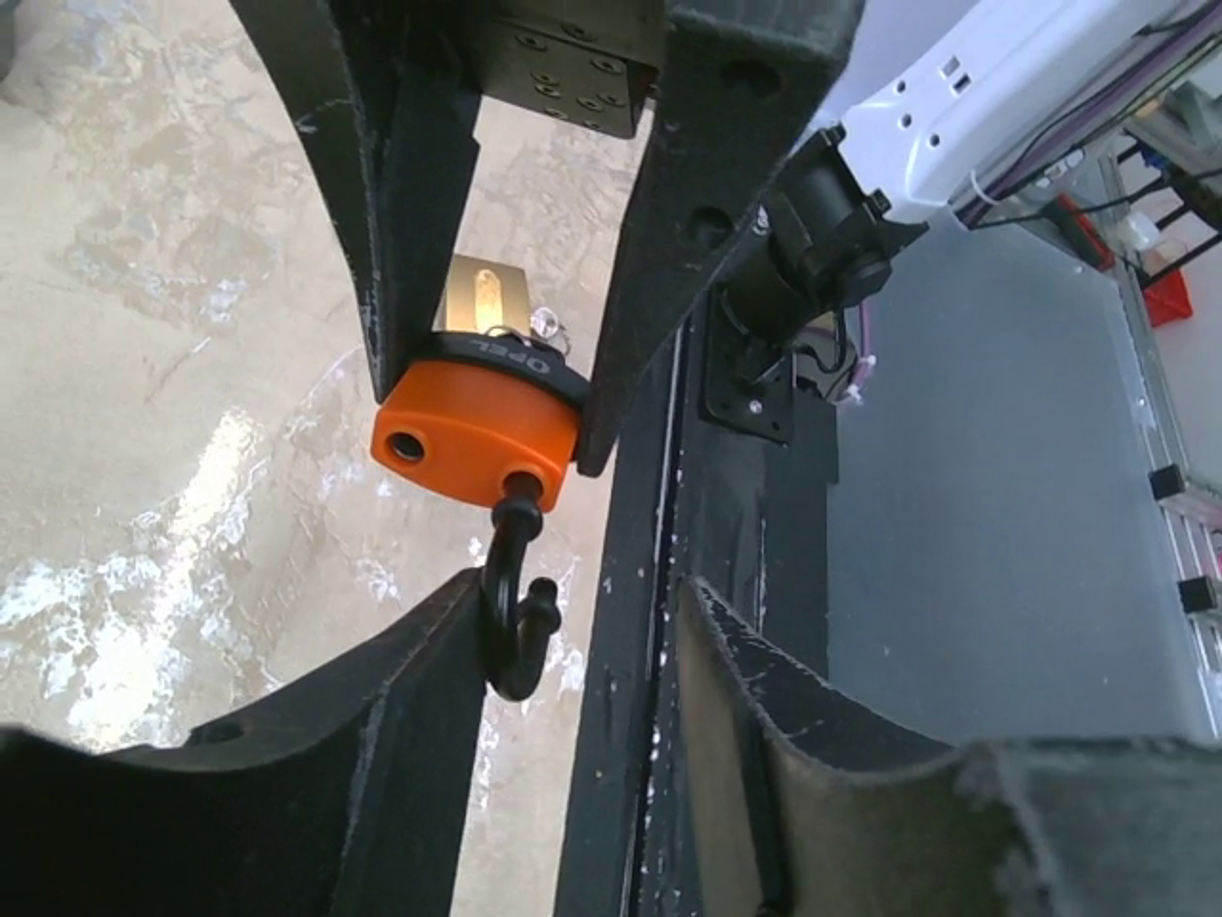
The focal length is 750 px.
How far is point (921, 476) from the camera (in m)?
0.554
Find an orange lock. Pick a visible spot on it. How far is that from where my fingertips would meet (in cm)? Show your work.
Where the fingertips would meet: at (582, 587), depth ≈ 14.8 cm
Orange lock: at (461, 428), depth ≈ 15.5 cm
Ahead = object depth - fingertip depth = 15.5 - 14.8 = 0.7 cm
Right of the fingertips ≈ -2.5 cm
Down from the fingertips ≈ -3.2 cm
Straight-line distance = √(ahead² + right² + down²) = √(0.7² + (-2.5)² + (-3.2)²) = 4.1 cm
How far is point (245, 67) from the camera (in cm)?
43.7
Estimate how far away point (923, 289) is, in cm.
65.8
